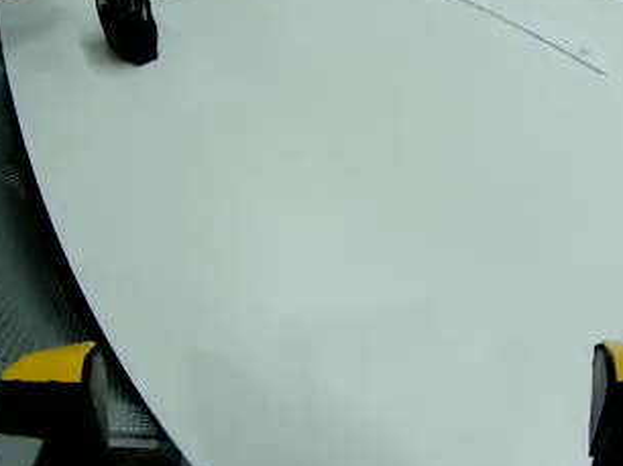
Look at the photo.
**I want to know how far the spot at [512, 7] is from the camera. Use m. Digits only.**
0.536

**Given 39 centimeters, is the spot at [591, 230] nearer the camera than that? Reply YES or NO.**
YES

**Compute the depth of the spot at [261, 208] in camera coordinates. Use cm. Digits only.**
28.3

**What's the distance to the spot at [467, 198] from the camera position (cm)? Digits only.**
29.8

